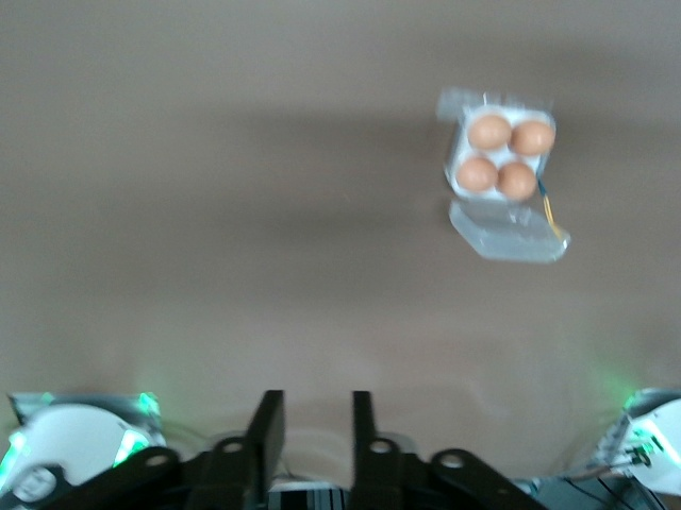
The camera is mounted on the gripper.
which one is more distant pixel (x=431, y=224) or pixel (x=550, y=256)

Pixel (x=431, y=224) is further.

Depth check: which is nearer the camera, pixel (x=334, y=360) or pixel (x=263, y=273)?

Pixel (x=263, y=273) sits closer.

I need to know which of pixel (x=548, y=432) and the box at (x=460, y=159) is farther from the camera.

Pixel (x=548, y=432) is further.

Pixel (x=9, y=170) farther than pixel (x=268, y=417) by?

by 290 mm

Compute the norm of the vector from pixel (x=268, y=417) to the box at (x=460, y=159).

I get 384 mm.

